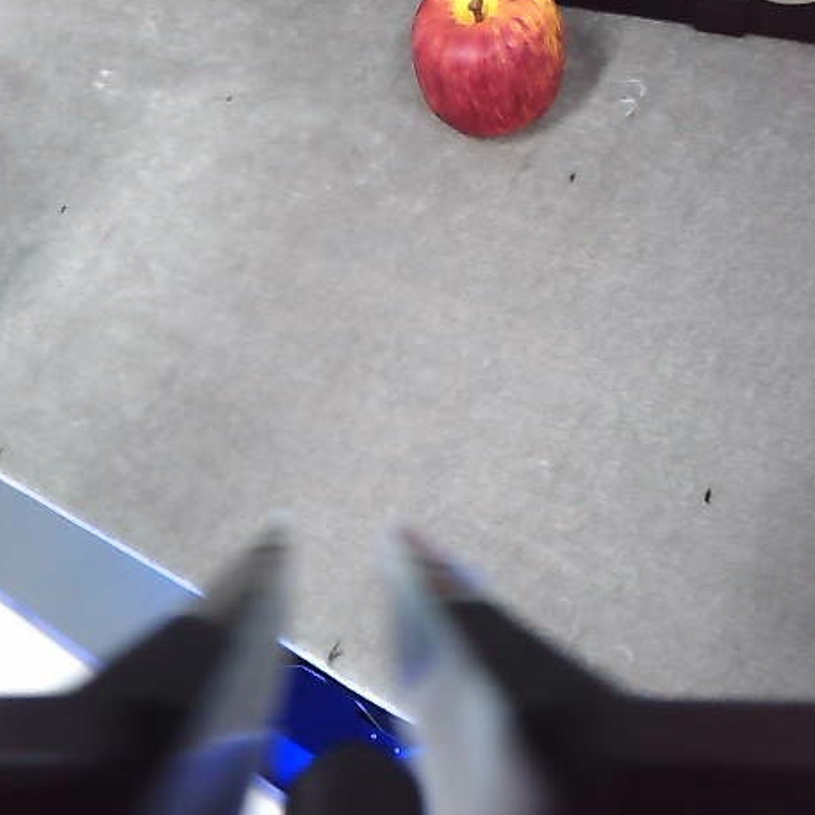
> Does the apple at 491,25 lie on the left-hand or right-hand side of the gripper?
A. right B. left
A.
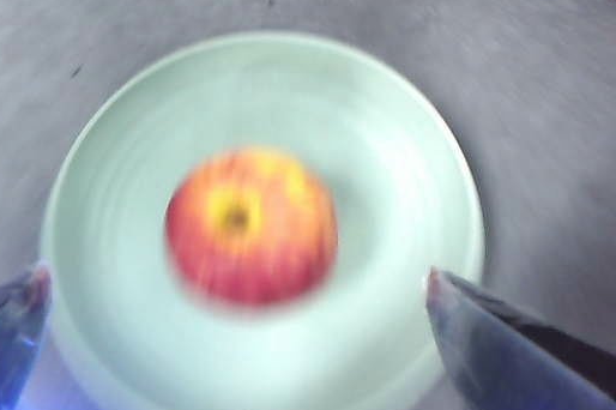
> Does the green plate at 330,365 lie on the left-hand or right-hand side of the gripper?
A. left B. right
B.
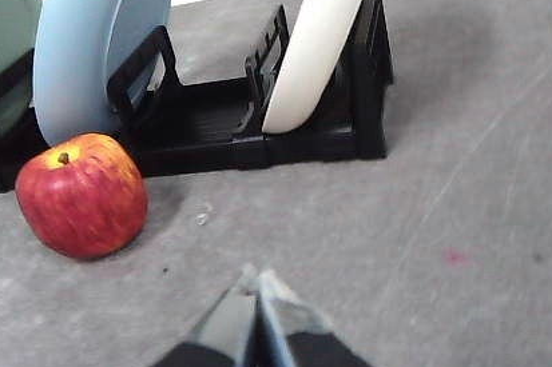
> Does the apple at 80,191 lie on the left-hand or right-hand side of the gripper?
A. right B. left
B.
